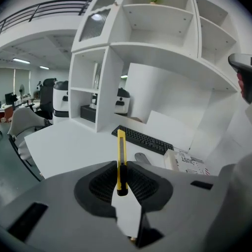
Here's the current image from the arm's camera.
> Which is more close to camera, the spot at (104, 150) or the slim yellow utility knife at pixel (121, 156)?
slim yellow utility knife at pixel (121, 156)
> Guess how far the spot at (118, 175) is from the lens. Report lengths in meters. Just the number.
0.101
> Please determine whether the spot at (64, 151) is closer to the camera than the spot at (94, 58).
yes
> Range to the spot at (58, 75) (meters)? Just the number.
3.024
> Where along the depth axis is the spot at (94, 175), counting from the camera (meters)? Just the number.
0.063
> How far into the scene is the spot at (120, 58), counting from the camera (meters)? Just the number.
0.381
